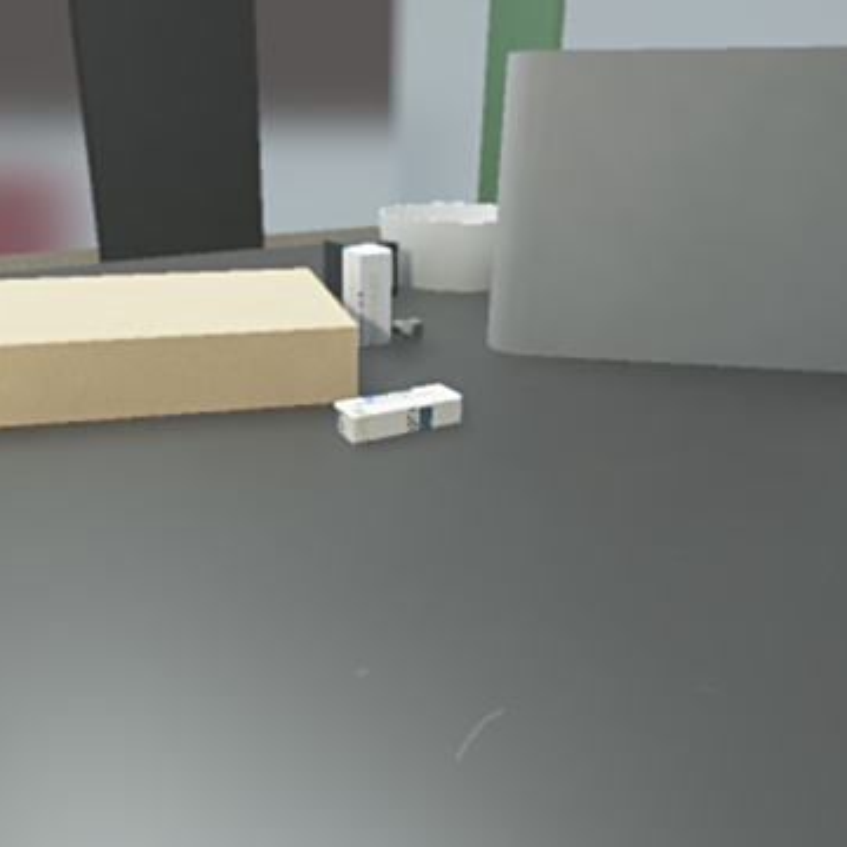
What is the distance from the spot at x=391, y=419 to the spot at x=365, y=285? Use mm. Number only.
139
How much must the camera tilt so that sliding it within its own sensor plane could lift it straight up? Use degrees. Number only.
22
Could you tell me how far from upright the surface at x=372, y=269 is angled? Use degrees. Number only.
0
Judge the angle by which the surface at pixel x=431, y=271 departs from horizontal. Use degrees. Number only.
82
